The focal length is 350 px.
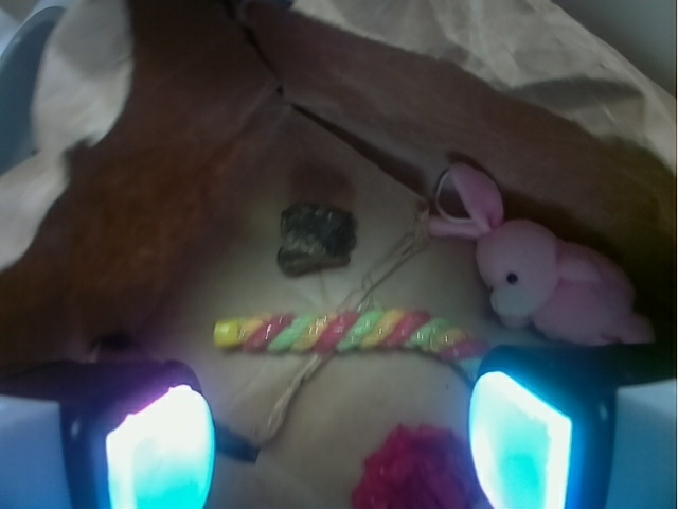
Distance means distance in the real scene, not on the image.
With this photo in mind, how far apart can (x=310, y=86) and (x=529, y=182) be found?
0.105 m

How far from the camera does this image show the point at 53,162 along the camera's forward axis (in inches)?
2.77

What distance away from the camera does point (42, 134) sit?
0.238ft

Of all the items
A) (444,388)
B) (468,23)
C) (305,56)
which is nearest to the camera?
(468,23)

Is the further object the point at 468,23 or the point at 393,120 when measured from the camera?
the point at 393,120

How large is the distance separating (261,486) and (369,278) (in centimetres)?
11.9

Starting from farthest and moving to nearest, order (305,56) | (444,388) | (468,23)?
(444,388)
(305,56)
(468,23)

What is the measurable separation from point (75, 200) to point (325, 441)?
15.6 cm

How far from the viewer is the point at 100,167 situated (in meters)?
0.131

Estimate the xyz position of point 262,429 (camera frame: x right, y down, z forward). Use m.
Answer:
(-0.030, 0.085, 0.172)

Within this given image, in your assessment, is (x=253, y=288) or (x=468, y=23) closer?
(x=468, y=23)

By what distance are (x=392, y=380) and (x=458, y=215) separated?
8.8 centimetres

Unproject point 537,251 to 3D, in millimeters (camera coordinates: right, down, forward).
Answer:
(89, -3, 141)

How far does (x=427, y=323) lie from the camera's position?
164 mm

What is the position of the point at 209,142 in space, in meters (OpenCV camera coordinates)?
(-0.054, -0.056, 0.165)

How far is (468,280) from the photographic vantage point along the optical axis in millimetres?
176

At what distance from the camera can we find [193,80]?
0.131 meters

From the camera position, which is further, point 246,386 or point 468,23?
point 246,386

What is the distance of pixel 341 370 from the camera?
17.9cm

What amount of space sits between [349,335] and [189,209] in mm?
106

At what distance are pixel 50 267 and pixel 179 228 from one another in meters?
0.067

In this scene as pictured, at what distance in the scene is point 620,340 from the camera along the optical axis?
0.138 metres

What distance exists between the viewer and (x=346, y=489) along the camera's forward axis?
0.169 meters
